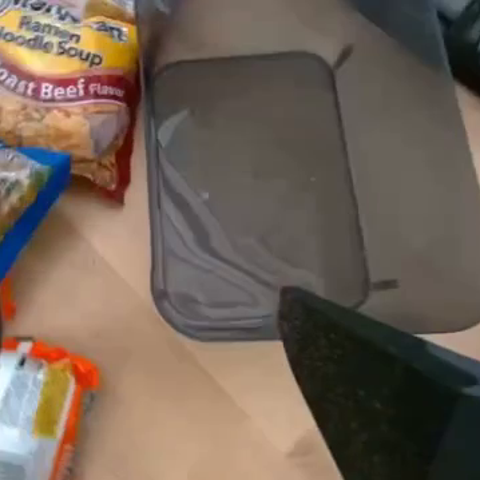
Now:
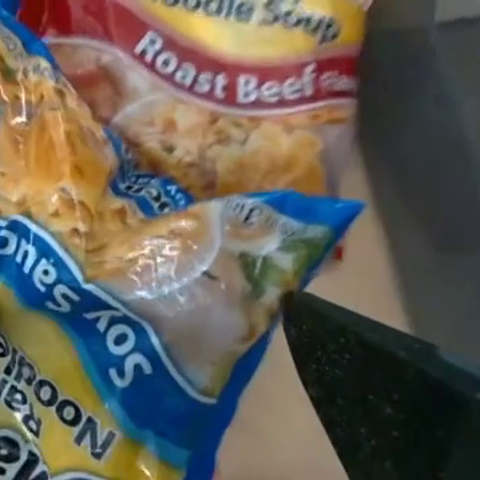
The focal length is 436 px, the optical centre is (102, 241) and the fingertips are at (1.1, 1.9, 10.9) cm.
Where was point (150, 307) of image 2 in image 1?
out of view
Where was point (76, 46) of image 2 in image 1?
out of view
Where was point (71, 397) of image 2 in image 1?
out of view
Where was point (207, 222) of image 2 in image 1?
out of view
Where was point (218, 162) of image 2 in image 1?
[23, 131]
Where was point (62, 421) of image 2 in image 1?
out of view
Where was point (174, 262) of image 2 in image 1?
out of view
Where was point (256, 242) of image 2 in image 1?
[14, 172]
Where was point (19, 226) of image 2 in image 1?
out of view
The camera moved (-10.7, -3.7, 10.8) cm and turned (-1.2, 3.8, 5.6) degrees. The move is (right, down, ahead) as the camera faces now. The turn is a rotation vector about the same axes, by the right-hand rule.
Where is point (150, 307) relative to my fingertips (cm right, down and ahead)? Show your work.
Match in image 1: out of view, so can't triangulate
Depth: about 10.0 cm
Right of the camera = (x - centre x) * depth / focal length = (150 - 102) * 10.0 / 436 = 1.1 cm
Down from the camera = (y - centre y) * depth / focal length = (307 - 241) * 10.0 / 436 = 1.5 cm
Offset = (right, down, depth) - fingertips = (1.1, 1.5, 10.0) - (1.1, 1.9, 10.9) = (0.0, -0.4, -0.9) cm
Would closing now pinch that exact spot? yes
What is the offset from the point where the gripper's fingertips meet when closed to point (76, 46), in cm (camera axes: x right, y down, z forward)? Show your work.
Match in image 1: out of view, so can't triangulate
Depth: about 15.3 cm
Right of the camera = (x - centre x) * depth / focal length = (76 - 102) * 15.3 / 436 = -0.9 cm
Down from the camera = (y - centre y) * depth / focal length = (46 - 241) * 15.3 / 436 = -6.8 cm
Offset = (right, down, depth) - fingertips = (-0.9, -6.8, 15.3) - (1.1, 1.9, 10.9) = (-2.0, -8.7, 4.4) cm
Would closing now pinch that exact spot? no
